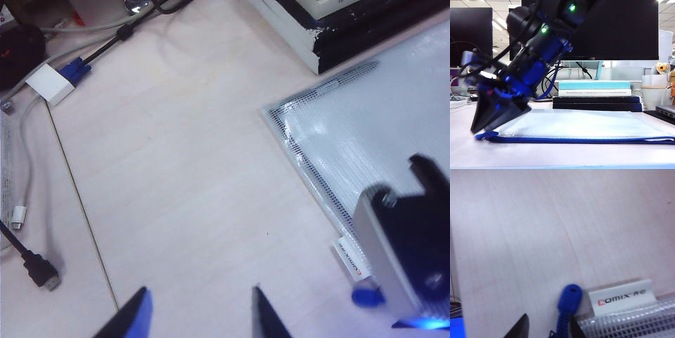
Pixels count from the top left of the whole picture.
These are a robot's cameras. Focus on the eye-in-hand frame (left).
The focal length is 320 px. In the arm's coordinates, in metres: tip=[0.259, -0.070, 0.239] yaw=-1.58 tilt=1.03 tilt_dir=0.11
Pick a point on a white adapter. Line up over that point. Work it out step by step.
White adapter: pixel (51, 84)
Where the gripper would land: (266, 334)
Error right in the image ≈ -0.276 m
Error up in the image ≈ 0.298 m
Image right, in the arm's axes = (cos(yaw), sin(yaw)) = (cos(-1.58), sin(-1.58)) = (-0.009, -1.000)
Image up, in the arm's axes = (-sin(yaw), cos(yaw)) = (1.000, -0.009)
Move = error right · image right + error up · image up = -0.276 · (-0.009, -1.000) + 0.298 · (1.000, -0.009) = (0.300, 0.273) m
Goal = tip + move = (0.259, -0.070) + (0.300, 0.273) = (0.559, 0.203) m
Length of the move = √(0.300² + 0.273²) = 0.406 m
Lined up to begin with (within 0.02 m)? 0.406 ≥ 0.02, so no
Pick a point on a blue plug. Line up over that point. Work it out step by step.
Blue plug: pixel (76, 70)
Where the gripper would land: (266, 334)
Error right in the image ≈ -0.246 m
Error up in the image ≈ 0.321 m
Image right, in the arm's axes = (cos(yaw), sin(yaw)) = (cos(-1.58), sin(-1.58)) = (-0.009, -1.000)
Image up, in the arm's axes = (-sin(yaw), cos(yaw)) = (1.000, -0.009)
Move = error right · image right + error up · image up = -0.246 · (-0.009, -1.000) + 0.321 · (1.000, -0.009) = (0.323, 0.243) m
Goal = tip + move = (0.259, -0.070) + (0.323, 0.243) = (0.582, 0.173) m
Length of the move = √(0.323² + 0.243²) = 0.404 m
Lined up to begin with (within 0.02 m)? 0.404 ≥ 0.02, so no
